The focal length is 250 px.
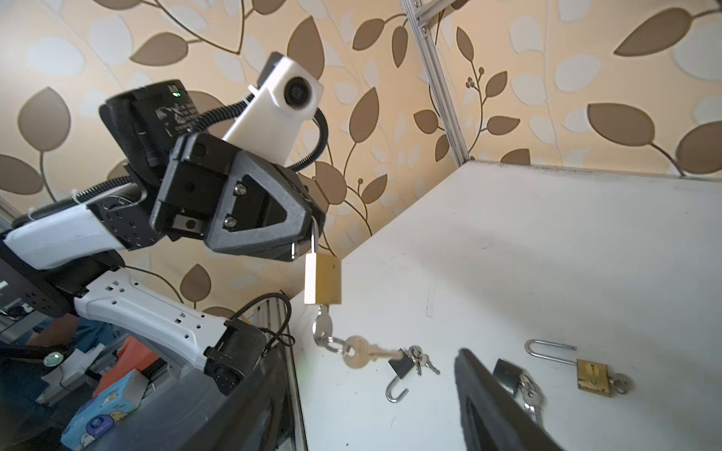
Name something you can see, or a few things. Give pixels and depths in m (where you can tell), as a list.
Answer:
- spare key (361, 351)
- brass padlock (323, 279): 0.130 m

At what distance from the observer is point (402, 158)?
0.821 m

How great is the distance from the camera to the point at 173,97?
209mm

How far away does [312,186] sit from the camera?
73.0cm

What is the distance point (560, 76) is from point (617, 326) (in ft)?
1.489

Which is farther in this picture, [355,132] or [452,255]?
[355,132]

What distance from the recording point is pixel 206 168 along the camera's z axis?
0.164m

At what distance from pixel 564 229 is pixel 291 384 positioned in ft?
1.841

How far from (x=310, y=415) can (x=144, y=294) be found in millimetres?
313

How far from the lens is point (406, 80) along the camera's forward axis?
30.19 inches

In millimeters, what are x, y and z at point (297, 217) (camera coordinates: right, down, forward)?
(-40, -1, 140)

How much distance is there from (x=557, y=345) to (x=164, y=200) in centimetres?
42.6

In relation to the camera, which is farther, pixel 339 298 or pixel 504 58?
pixel 504 58

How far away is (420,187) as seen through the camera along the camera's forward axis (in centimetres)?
87.6

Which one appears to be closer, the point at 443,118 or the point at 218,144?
the point at 218,144

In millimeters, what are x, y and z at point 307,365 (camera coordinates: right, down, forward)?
(-121, 265, 488)

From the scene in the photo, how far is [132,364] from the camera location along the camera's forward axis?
28.24 inches

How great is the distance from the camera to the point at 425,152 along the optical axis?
852 millimetres
